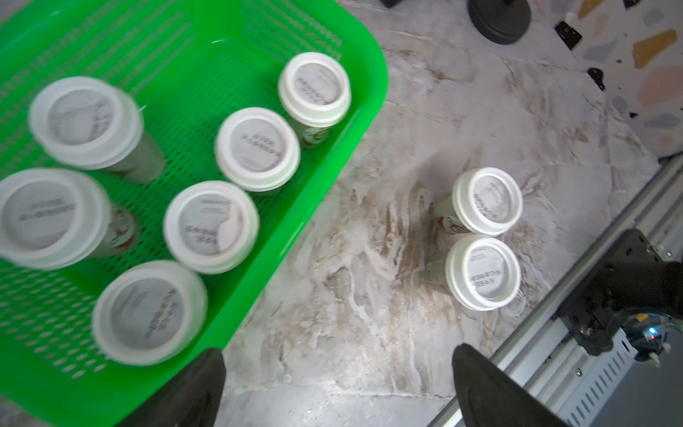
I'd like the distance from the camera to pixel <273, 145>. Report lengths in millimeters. 221mm
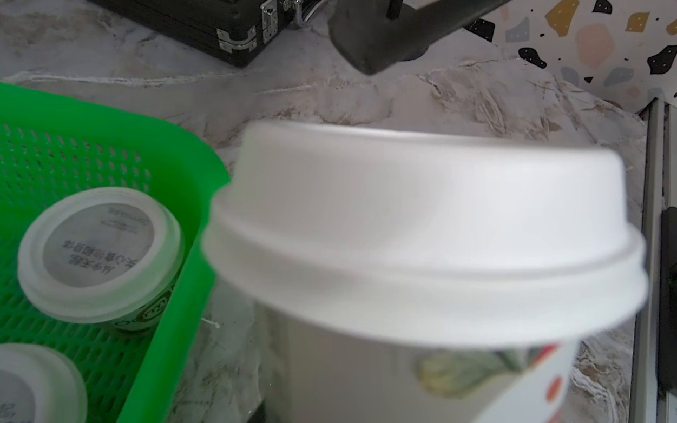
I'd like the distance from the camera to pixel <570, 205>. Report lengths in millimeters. 36mm
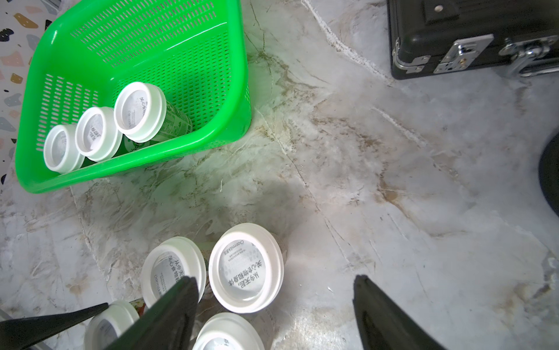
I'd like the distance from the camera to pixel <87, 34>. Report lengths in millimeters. 334mm
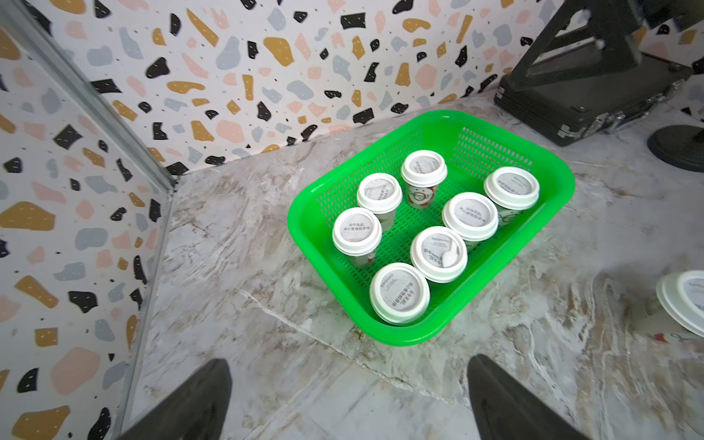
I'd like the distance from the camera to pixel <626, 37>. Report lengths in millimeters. 156mm
